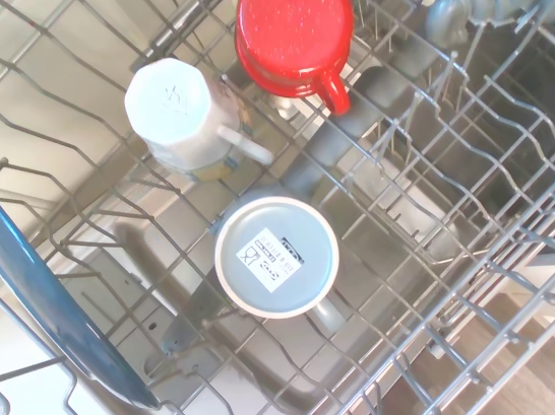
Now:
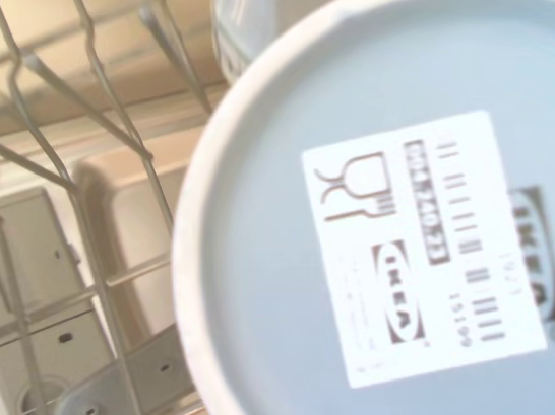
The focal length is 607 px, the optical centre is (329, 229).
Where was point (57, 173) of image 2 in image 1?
[104, 235]
